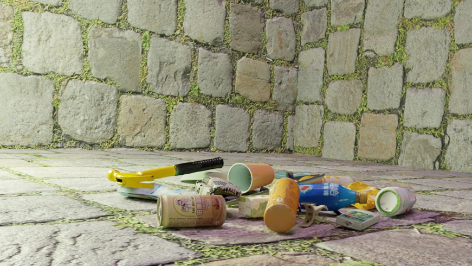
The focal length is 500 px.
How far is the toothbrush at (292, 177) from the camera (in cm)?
106.7
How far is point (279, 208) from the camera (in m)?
0.916
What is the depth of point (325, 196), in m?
1.090
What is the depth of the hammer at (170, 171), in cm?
124.8
